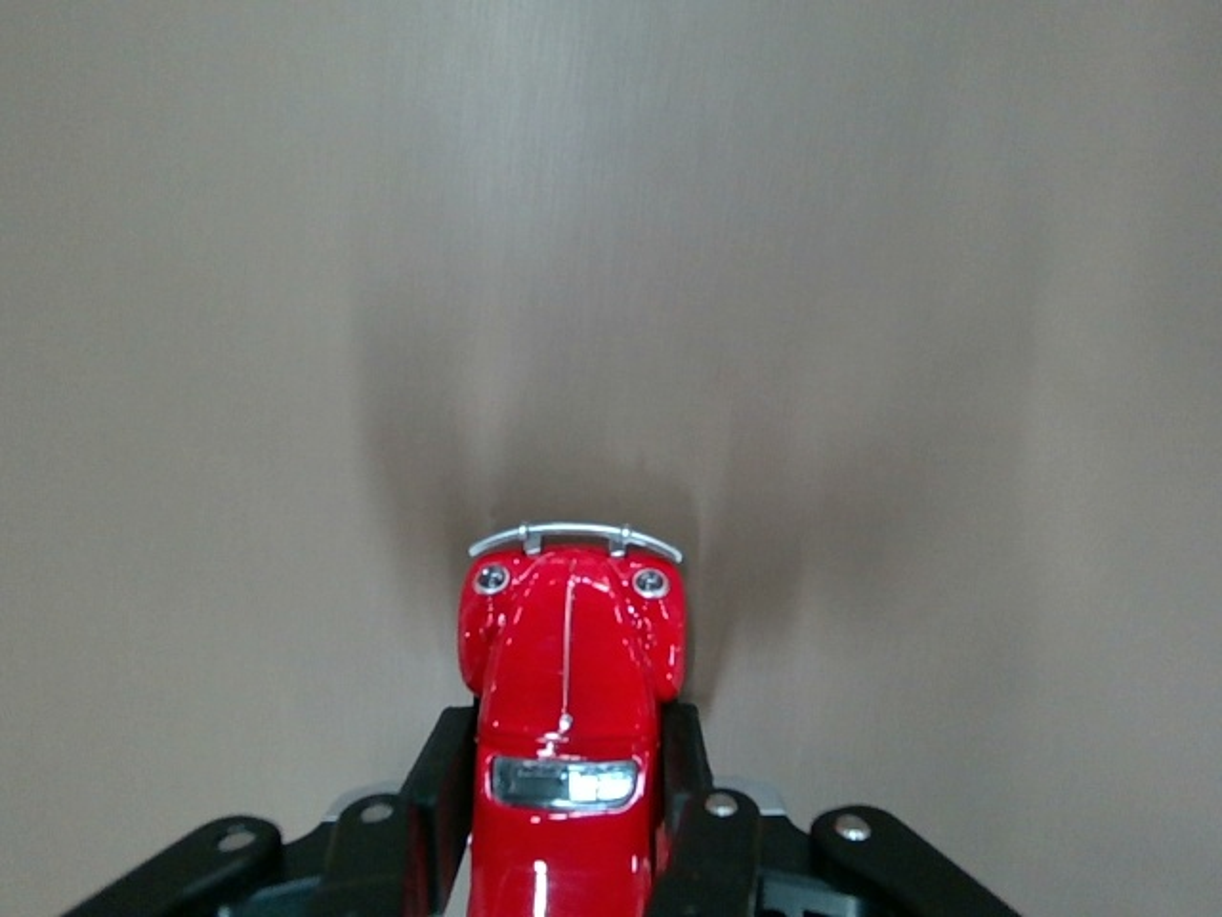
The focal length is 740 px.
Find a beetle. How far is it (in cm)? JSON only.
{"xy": [575, 619], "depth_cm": 13.6}
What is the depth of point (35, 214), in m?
0.15
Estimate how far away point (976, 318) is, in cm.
14.9
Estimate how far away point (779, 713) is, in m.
0.17
